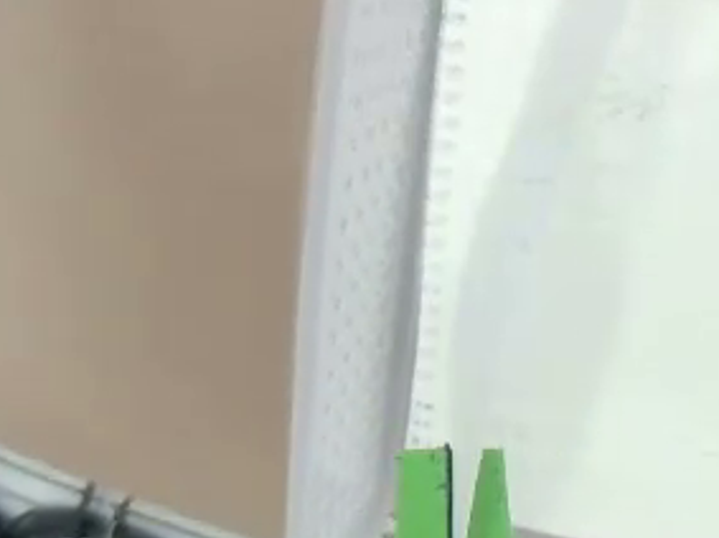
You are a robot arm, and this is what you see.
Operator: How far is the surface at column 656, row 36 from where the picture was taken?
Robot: Depth: 0.259 m.
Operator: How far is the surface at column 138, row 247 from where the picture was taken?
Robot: Depth: 0.355 m.
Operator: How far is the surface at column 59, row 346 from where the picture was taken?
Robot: Depth: 0.387 m.
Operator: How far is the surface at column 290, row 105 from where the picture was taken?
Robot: Depth: 0.313 m.
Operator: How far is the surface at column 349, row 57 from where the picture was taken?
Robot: Depth: 0.226 m.
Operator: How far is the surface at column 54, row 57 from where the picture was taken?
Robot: Depth: 0.338 m.
